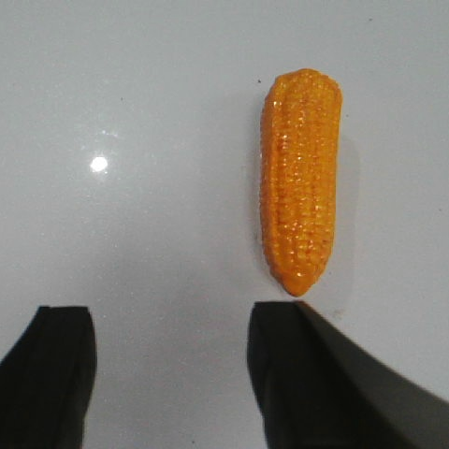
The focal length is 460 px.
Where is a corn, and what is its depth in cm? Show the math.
Pixel: (304, 100)
Opposite edges: (291, 293), (303, 69)
Size in pixels = sqrt((303 - 291)**2 + (293 - 69)**2) = 224 px
Real size ~ 13.5 cm
Distance = focal length * real size / size in pixels = 460 * 13.5 / 224 = 27.7 cm
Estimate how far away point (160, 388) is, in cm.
26.1
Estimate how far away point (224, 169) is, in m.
0.31
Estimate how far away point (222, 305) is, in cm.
27.4
